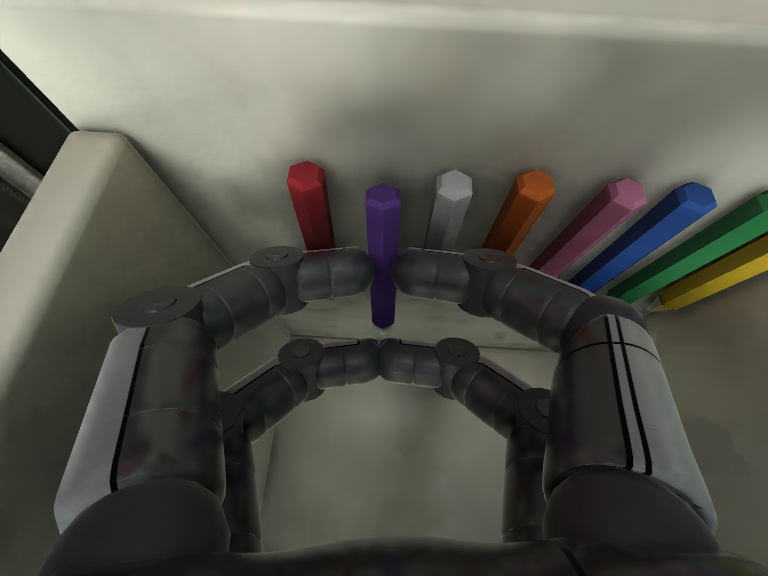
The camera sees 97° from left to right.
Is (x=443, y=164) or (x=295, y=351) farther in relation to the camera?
(x=295, y=351)

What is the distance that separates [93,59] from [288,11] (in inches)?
1.77

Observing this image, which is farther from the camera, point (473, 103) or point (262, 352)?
point (262, 352)

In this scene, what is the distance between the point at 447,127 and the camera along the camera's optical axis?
0.269 feet

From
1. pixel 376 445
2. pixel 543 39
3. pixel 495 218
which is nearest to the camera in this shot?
pixel 543 39

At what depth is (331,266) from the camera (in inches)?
4.01

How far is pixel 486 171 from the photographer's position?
0.095 meters

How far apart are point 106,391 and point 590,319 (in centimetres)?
9.4

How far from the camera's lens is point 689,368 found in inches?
6.09

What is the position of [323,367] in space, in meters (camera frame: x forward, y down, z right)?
(0.117, 0.027, -0.021)

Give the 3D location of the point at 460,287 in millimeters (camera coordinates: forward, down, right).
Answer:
(100, 0, 23)

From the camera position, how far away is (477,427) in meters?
0.240

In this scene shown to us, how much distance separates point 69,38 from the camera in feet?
0.223

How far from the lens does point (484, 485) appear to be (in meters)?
0.226

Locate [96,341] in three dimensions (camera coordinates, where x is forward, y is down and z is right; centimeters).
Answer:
(8.3, 1.3, -7.0)

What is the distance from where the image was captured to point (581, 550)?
0.035 m

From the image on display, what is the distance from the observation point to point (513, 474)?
0.279 ft

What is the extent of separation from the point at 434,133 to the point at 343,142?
2.3cm

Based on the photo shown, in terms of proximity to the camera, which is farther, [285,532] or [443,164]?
[285,532]

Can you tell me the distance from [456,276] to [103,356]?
95mm

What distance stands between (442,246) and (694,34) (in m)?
0.071

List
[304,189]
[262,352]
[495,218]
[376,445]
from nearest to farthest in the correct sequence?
[304,189], [495,218], [262,352], [376,445]
